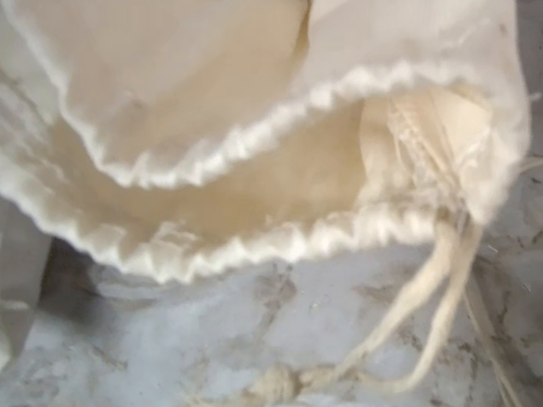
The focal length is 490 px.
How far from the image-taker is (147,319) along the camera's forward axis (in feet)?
0.74

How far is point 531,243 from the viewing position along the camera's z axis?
0.16 meters

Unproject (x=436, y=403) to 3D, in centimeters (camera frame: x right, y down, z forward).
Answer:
(5.5, 6.2, 16.1)

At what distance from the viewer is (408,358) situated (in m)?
0.17

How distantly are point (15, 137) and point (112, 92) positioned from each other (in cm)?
1.9

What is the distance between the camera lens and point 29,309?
22.9cm

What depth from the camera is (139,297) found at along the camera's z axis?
23.2 centimetres

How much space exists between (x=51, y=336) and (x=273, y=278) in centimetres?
9.8

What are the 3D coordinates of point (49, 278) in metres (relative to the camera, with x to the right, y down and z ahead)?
(-0.089, 0.029, 0.256)

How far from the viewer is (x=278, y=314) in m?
0.20

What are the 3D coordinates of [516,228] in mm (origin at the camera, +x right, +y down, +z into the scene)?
(88, 9, 164)

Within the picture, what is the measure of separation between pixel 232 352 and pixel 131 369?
4.2cm

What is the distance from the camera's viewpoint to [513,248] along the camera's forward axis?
163 mm

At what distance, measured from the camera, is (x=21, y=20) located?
0.10 m

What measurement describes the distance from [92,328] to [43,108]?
0.15 m

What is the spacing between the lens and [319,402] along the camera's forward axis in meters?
0.18
